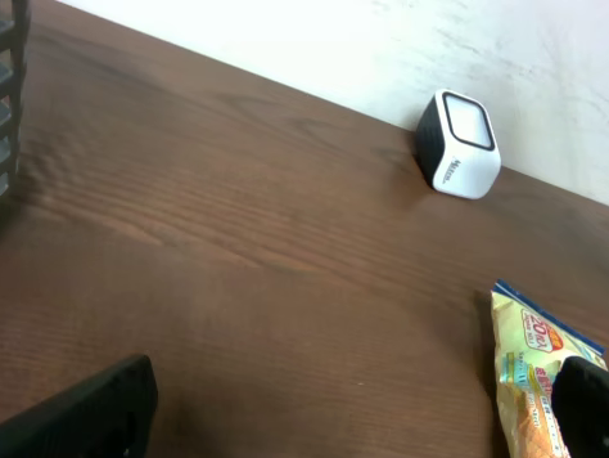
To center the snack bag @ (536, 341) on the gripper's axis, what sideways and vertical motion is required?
5.6 inches to the right / 5.7 inches down
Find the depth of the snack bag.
12.6 inches
